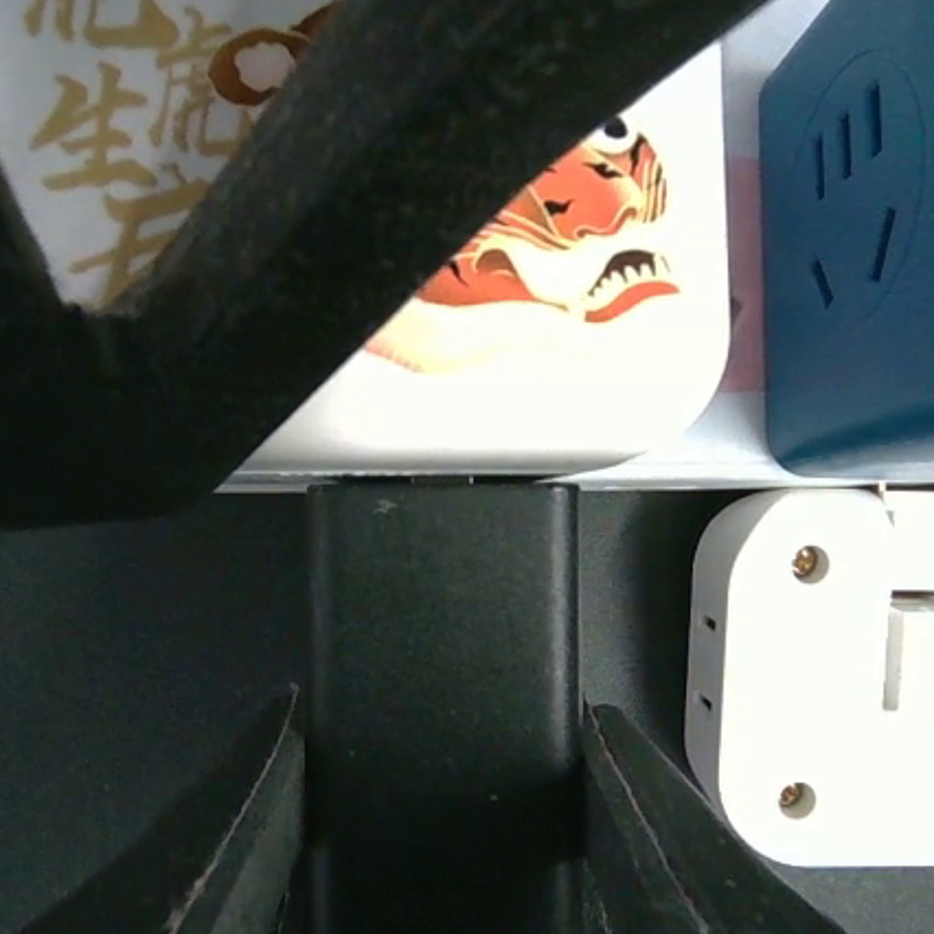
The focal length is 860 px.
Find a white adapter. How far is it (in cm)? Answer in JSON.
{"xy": [913, 658], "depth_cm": 12.9}
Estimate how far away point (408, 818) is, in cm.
7.8
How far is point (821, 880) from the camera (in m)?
0.144
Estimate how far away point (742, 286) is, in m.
0.122
